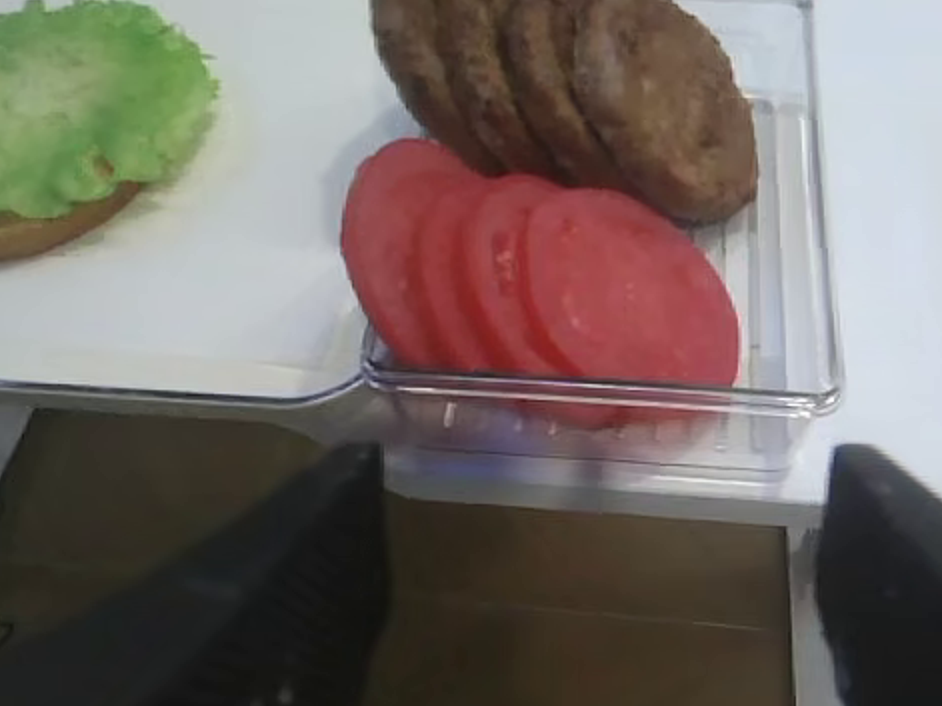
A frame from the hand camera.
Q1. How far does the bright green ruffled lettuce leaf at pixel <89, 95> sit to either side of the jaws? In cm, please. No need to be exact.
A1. left by 19

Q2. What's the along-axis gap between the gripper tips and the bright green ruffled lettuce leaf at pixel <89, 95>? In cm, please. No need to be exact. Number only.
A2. 27

